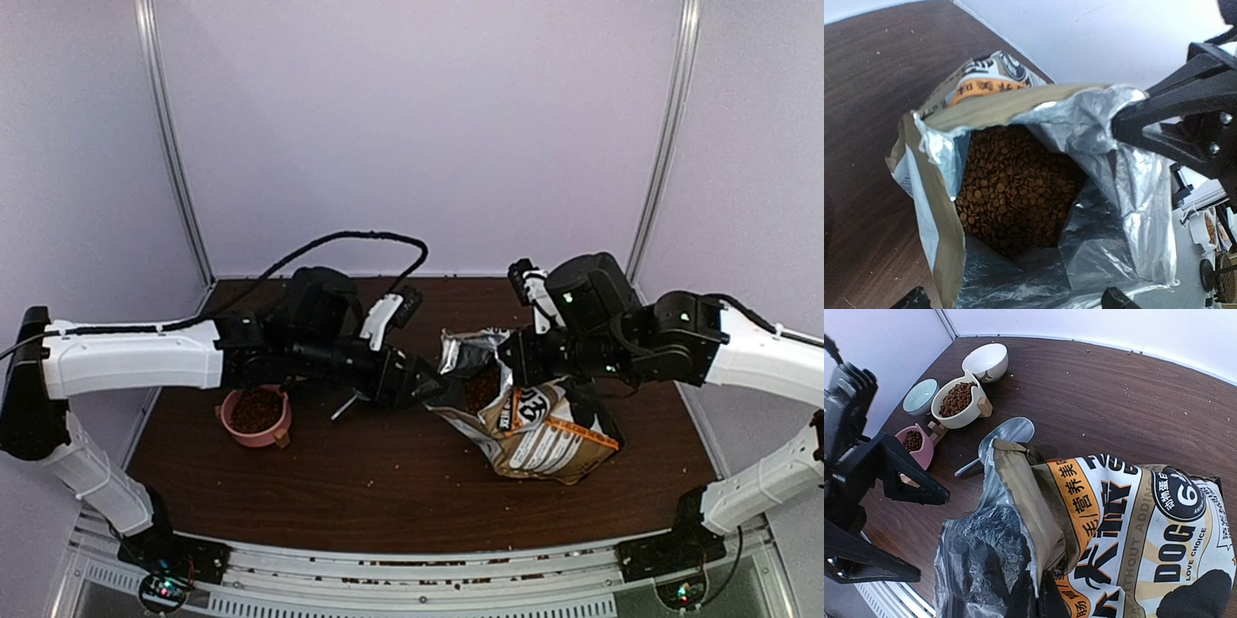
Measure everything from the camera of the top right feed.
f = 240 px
Moving straight along its axis, the tool tip reaches the level of the foil bag located at 1137,200 after 58mm.
The lateral shift required before the jaws line up with the foil bag located at 1137,200 is 75mm to the right.
